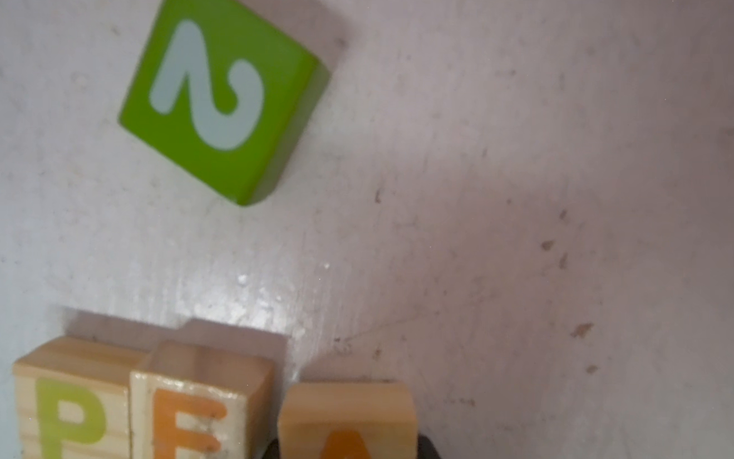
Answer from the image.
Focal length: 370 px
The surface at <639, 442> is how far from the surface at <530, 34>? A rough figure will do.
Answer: 9 cm
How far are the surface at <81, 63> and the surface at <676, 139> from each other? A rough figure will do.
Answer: 13 cm
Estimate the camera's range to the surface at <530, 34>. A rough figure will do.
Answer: 8 cm
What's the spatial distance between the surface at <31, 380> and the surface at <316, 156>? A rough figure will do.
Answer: 9 cm
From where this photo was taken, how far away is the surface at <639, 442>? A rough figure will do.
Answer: 9 cm
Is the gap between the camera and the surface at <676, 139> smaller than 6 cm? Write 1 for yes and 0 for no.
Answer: 0
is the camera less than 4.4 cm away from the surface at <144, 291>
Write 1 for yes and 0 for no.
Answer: 0
